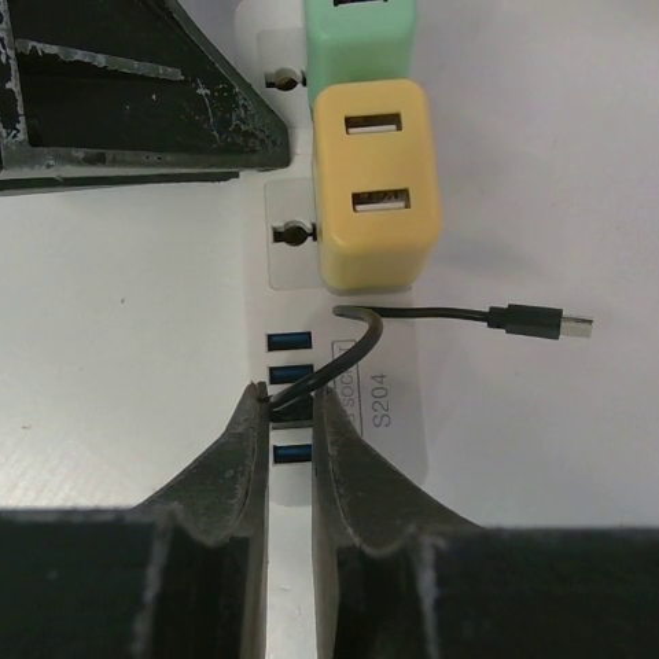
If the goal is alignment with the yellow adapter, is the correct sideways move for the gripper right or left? right
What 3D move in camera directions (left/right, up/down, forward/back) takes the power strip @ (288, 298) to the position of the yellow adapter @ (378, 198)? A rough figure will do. 2 cm to the right; 2 cm up; 4 cm back
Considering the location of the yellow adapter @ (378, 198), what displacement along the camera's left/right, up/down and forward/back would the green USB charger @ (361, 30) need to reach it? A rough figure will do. 0 cm to the right; 4 cm down; 0 cm back
